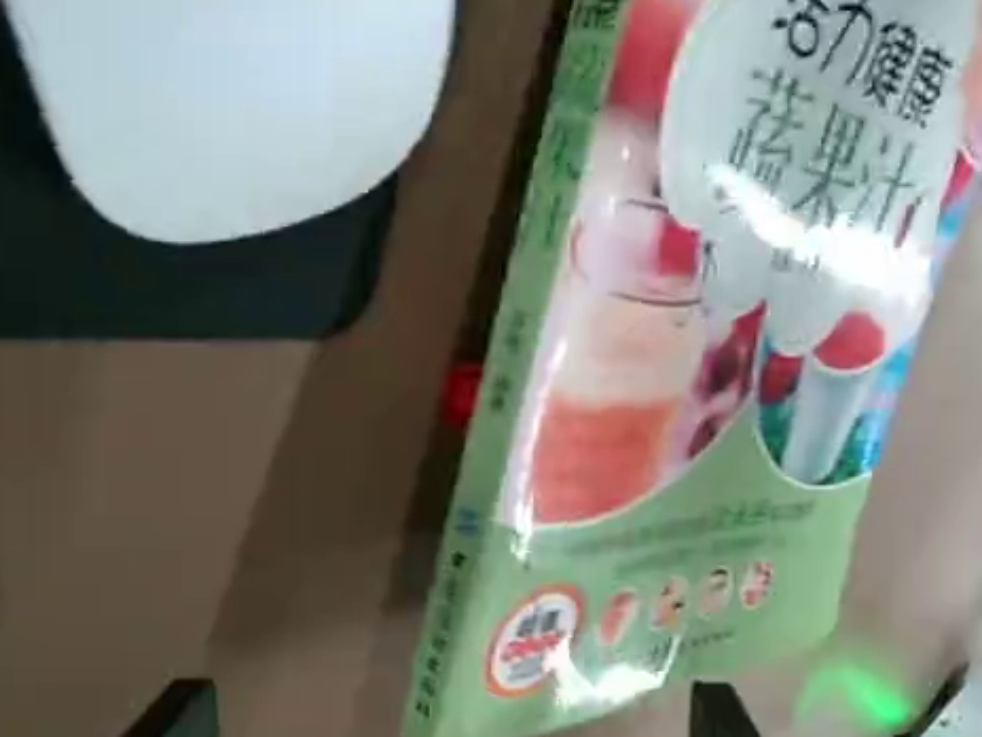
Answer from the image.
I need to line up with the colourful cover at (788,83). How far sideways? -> Right by 70 mm.
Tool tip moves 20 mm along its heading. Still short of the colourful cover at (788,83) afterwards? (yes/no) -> Yes.
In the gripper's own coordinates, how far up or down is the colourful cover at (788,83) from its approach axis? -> Up by 123 mm.
